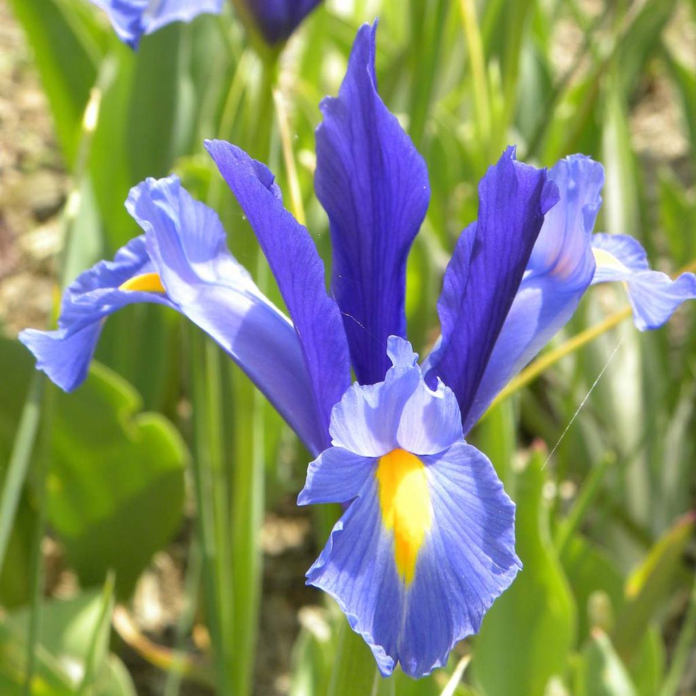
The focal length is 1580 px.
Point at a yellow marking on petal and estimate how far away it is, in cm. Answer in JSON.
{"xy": [404, 506], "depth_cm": 22.5}
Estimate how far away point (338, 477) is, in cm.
22.0
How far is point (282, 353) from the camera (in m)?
0.266
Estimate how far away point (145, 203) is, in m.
0.256
